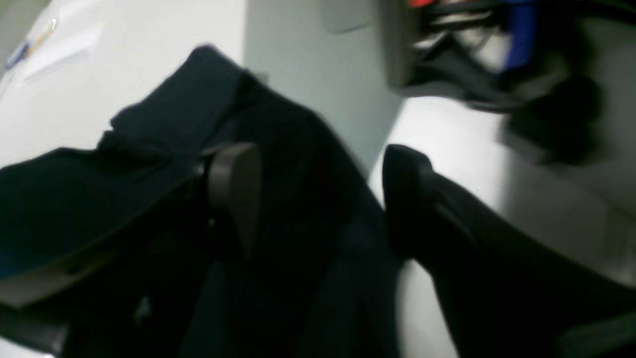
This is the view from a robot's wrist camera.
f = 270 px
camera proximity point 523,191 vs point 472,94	Point 523,191.
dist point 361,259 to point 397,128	12.4 centimeters.
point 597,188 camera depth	19.4 centimeters.
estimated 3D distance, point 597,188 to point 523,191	4.7 centimeters.
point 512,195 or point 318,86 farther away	Point 318,86.
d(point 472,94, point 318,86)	15.1 centimeters.
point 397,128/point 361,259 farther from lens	Point 397,128.
